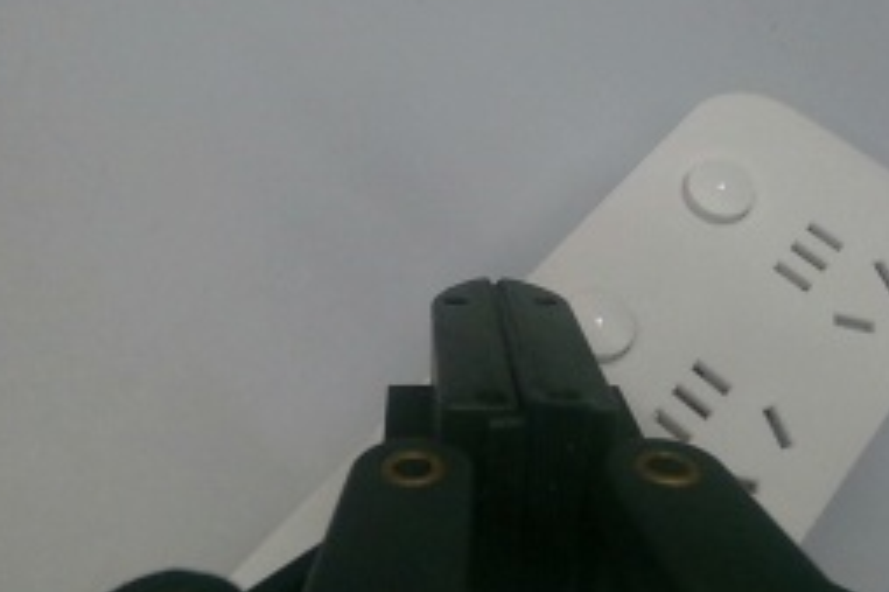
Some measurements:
Tell me: right or left, which way does the round switch button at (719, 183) have to move to be centred across the width of the photo?
left
in the photo, does the white plastic power strip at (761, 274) have to go down or up to get to the round switch button?
up
Looking at this image, is the round switch button too wide for a gripper whose fingers open to 0.034 m?
No
